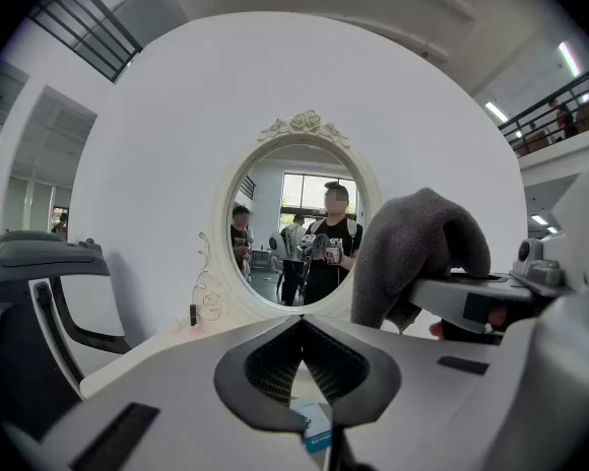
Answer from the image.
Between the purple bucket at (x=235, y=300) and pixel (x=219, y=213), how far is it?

I can't find the purple bucket in this picture.

